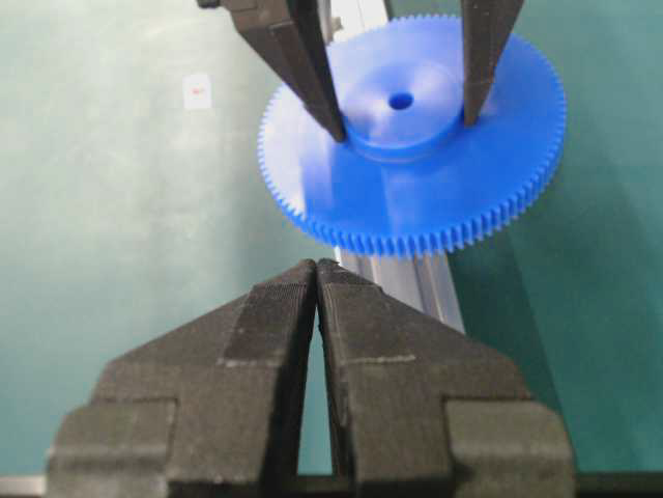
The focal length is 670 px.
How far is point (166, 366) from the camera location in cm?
8.1

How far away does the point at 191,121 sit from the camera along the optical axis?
0.47m

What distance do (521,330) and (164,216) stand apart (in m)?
0.23

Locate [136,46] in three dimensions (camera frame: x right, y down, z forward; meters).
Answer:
(-0.145, -0.161, 0.511)

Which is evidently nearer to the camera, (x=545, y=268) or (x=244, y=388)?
(x=244, y=388)

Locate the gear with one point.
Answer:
(414,156)

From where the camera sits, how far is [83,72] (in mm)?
502

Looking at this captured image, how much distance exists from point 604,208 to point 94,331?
1.013ft

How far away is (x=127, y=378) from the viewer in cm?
7.9

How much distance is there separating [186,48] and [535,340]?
329mm

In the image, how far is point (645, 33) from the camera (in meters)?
0.47

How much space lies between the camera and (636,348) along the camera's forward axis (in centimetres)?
35.6

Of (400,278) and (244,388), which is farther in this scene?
(400,278)

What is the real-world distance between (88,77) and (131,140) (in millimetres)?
77

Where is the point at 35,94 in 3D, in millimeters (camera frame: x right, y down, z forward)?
(-214, -120, 494)

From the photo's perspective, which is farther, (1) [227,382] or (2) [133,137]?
(2) [133,137]

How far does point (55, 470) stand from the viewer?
0.220 ft

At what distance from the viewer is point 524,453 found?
0.226ft
